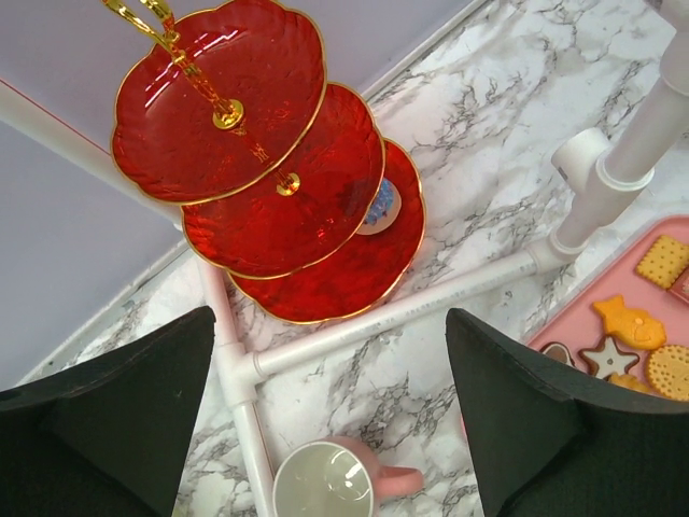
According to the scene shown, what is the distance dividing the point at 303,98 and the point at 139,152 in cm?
11.6

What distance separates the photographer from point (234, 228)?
1.271ft

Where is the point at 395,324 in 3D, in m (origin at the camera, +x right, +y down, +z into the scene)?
(0.049, 0.062, 0.432)

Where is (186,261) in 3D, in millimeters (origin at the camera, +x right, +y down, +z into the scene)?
(-207, -3, 540)

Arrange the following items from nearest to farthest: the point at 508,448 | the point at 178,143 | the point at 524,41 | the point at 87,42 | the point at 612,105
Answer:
the point at 508,448 → the point at 178,143 → the point at 87,42 → the point at 612,105 → the point at 524,41

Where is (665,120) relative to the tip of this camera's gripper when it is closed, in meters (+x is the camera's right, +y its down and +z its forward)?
(0.165, -0.090, 0.058)

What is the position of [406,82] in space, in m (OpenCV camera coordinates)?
(0.074, -0.230, 0.533)

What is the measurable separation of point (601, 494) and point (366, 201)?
0.963 feet

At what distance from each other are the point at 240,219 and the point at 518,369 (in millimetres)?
339

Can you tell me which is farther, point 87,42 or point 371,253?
point 371,253

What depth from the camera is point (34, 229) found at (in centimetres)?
41.3

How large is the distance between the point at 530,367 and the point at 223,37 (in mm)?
298

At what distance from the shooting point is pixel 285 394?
1.508 ft

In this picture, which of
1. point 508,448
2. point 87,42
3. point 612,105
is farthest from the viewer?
point 612,105

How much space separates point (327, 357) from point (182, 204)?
26.4 centimetres

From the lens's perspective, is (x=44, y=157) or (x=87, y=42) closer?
(x=87, y=42)

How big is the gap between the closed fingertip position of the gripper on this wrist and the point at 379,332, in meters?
0.296

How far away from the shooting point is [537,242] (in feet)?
1.342

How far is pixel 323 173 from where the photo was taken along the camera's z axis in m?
0.393

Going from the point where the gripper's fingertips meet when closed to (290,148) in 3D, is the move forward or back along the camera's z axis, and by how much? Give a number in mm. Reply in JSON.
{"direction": "forward", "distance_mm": 107}

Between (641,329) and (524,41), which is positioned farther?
(524,41)

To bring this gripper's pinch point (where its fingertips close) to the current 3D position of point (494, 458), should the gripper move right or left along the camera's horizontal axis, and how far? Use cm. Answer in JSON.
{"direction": "right", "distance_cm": 4.2}

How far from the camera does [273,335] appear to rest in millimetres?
483

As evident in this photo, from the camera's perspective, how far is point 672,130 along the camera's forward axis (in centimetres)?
21.3

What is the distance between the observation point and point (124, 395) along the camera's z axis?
90mm

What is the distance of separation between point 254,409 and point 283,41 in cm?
35.0

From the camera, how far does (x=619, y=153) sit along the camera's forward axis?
24.8cm
